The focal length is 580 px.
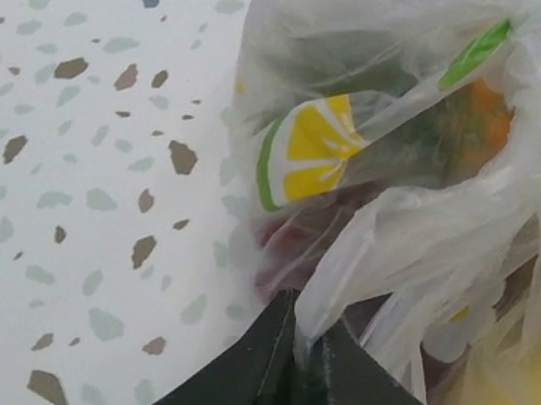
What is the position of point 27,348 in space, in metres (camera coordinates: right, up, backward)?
(-0.118, -0.072, -0.299)

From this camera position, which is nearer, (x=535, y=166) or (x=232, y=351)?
(x=232, y=351)

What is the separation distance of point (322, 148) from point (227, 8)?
0.741 feet

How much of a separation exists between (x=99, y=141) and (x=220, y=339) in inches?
5.57

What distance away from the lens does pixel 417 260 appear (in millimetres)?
132

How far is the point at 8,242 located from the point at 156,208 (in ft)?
0.262

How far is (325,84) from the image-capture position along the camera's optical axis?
0.743ft

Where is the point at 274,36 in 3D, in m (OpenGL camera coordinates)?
(0.002, 0.066, -0.233)

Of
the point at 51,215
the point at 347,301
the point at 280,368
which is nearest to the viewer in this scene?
the point at 280,368

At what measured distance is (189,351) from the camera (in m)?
0.287

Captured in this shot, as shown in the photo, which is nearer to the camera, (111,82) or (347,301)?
(347,301)

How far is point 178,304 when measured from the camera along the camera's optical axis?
29.9cm

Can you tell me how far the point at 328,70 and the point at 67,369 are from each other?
190 mm

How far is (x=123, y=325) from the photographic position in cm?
29.8

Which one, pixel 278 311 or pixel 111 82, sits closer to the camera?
pixel 278 311

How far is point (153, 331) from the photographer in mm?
294

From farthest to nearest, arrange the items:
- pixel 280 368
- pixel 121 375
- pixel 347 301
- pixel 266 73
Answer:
pixel 121 375 > pixel 266 73 > pixel 347 301 > pixel 280 368

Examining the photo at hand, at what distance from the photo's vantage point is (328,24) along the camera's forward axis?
21.3cm

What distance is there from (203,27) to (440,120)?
0.224 m

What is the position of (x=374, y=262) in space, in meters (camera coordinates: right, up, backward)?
(0.023, -0.013, -0.128)

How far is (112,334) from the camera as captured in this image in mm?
297

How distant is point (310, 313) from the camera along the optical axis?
0.408ft

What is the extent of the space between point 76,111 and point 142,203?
0.262ft
